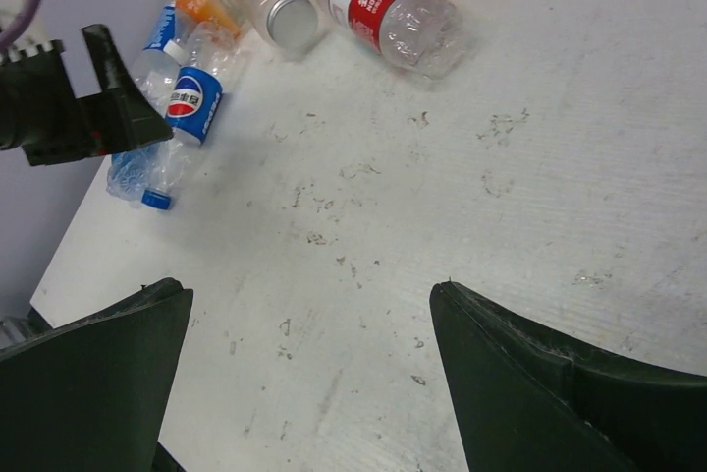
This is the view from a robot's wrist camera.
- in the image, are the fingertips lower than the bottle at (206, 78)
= yes
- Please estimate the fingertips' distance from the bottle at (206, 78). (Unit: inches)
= 16.8
